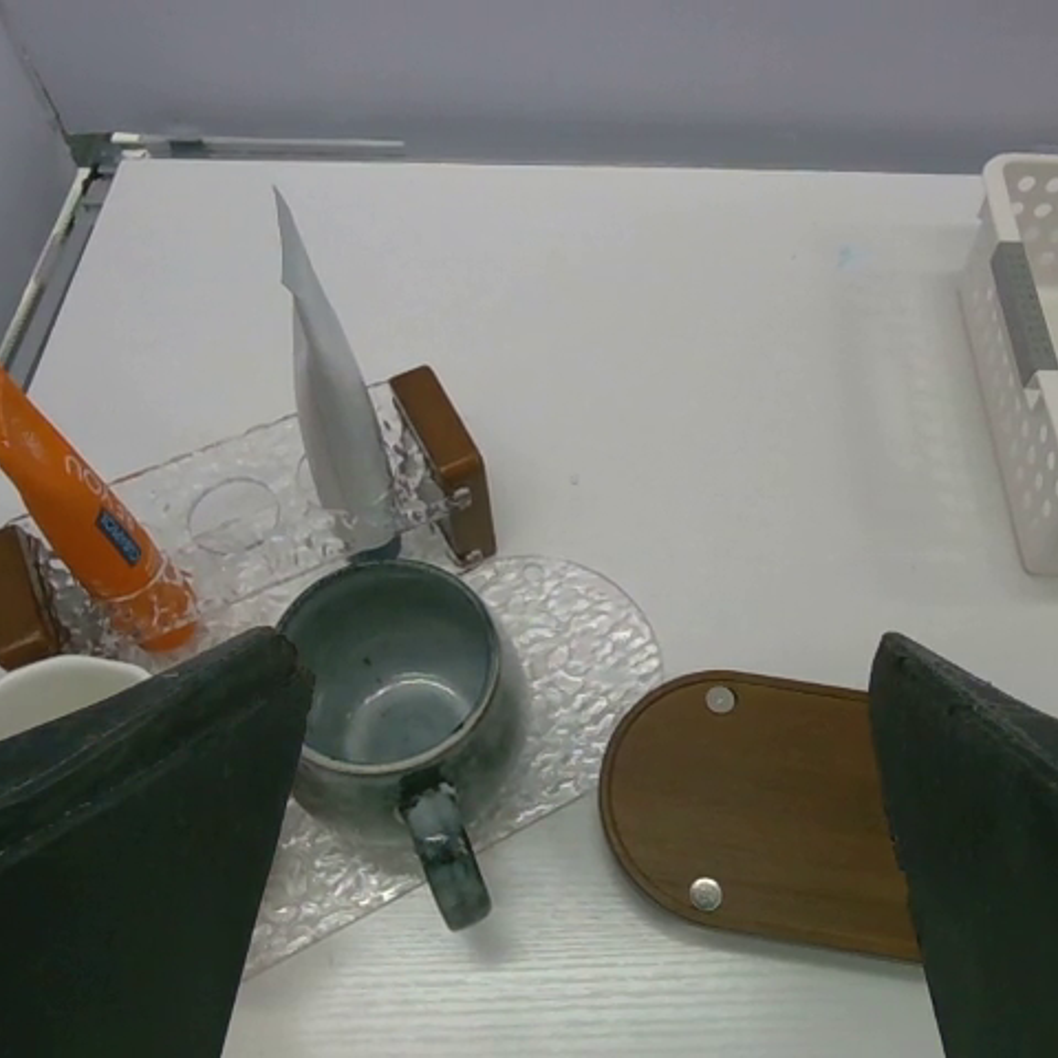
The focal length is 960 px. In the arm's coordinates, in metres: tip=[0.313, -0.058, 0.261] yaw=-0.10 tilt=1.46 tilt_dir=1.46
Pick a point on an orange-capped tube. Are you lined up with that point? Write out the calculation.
Orange-capped tube: pixel (102, 545)
Where the gripper would land if it went straight down: (587, 941)
Error right in the picture ≈ -0.175 m
Error up in the picture ≈ 0.112 m
Picture right, in the arm's axes = (cos(yaw), sin(yaw)) = (cos(-0.10), sin(-0.10)) = (0.995, -0.100)
Picture up, in the arm's axes = (-sin(yaw), cos(yaw)) = (0.100, 0.995)
Move = error right * picture right + error up * picture up = -0.175 * (0.995, -0.100) + 0.112 * (0.100, 0.995) = (-0.163, 0.129) m
New position = tip + move = (0.313, -0.058) + (-0.163, 0.129) = (0.150, 0.071) m
Length of the move = sqrt((-0.163)^2 + 0.129^2) = 0.208 m
Lined up (within 0.02 m)? 0.208 >= 0.02, so no
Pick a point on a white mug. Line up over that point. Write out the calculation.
White mug: pixel (51, 688)
Where the gripper would land if it went straight down: (587, 941)
Error right in the picture ≈ -0.166 m
Error up in the picture ≈ 0.051 m
Picture right, in the arm's axes = (cos(yaw), sin(yaw)) = (cos(-0.10), sin(-0.10)) = (0.995, -0.100)
Picture up, in the arm's axes = (-sin(yaw), cos(yaw)) = (0.100, 0.995)
Move = error right * picture right + error up * picture up = -0.166 * (0.995, -0.100) + 0.051 * (0.100, 0.995) = (-0.160, 0.067) m
New position = tip + move = (0.313, -0.058) + (-0.160, 0.067) = (0.153, 0.009) m
Length of the move = sqrt((-0.160)^2 + 0.067^2) = 0.173 m
Lined up before the move (within 0.02 m)? 0.173 >= 0.02, so no
